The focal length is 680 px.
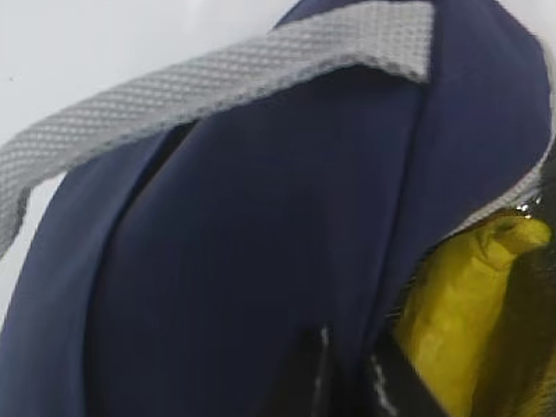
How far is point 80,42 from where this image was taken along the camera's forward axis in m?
0.377

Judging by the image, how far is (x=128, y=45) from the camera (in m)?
0.385

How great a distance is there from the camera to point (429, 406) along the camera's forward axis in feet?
0.292

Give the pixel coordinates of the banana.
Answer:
[459, 310]

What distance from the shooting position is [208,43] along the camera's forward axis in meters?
0.400

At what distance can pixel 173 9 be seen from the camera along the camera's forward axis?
1.321 feet

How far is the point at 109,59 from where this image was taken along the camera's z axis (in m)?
0.377

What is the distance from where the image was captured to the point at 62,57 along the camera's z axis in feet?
1.213
